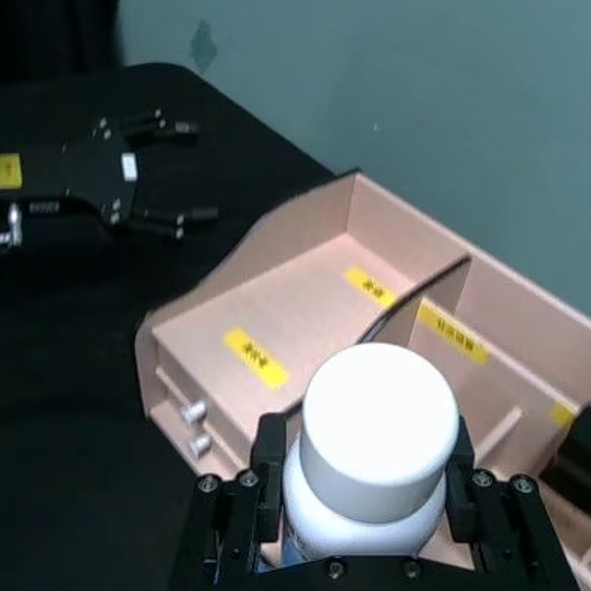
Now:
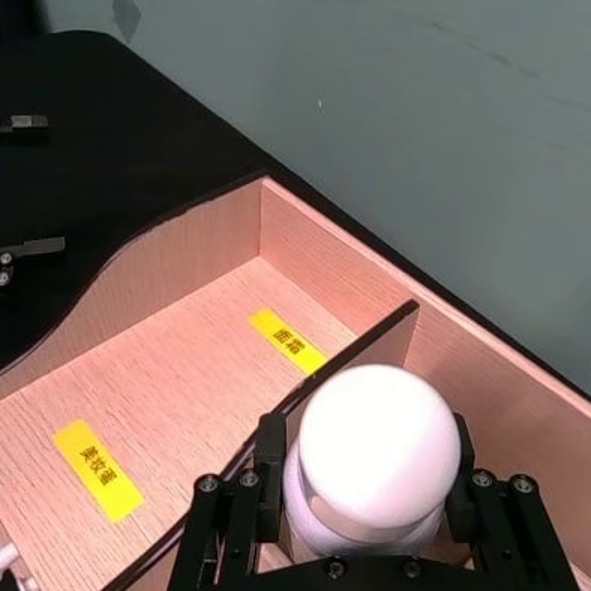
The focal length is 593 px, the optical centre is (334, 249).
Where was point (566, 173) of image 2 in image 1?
[570, 181]
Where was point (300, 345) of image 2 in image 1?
[381, 291]
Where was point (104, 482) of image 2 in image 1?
[261, 365]
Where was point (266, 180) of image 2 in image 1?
[358, 175]
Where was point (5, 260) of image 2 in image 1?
[179, 221]
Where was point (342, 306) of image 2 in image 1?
[410, 266]
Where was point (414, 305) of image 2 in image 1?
[468, 260]
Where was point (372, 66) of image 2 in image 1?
[422, 100]
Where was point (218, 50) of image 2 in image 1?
[288, 83]
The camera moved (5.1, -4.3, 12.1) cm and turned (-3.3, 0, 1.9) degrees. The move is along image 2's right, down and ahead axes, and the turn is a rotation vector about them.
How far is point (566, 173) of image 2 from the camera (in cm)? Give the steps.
In image 1: (570, 181)
Lens distortion: small
With the camera's turn undone = (570, 181) rotated by (3.3, 0, -1.9) degrees = (569, 138)
Parallax in y = 138 - 173 = -35 px
Pixels from centre = 138 - 249 = -111 px
Depth = (focal length · move down - pixels from centre · move ahead) / parallax = (593 · (-4.3) - (-111) · 12.1) / (-35) = (-2549.9 - (-1343.1)) / (-35) = -1206.8 / (-35) = 34.5 cm
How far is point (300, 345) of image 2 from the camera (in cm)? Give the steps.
In image 1: (381, 291)
Lens distortion: small
With the camera's turn undone = (381, 291) rotated by (3.3, 0, -1.9) degrees = (382, 255)
Parallax in y = 255 - 345 = -90 px
Pixels from centre = 255 - 249 = 6 px
Depth = (focal length · move down - pixels from centre · move ahead) / parallax = (593 · (-4.3) - 6 · 12.1) / (-90) = (-2549.9 - 72.6) / (-90) = -2622.5 / (-90) = 29.1 cm
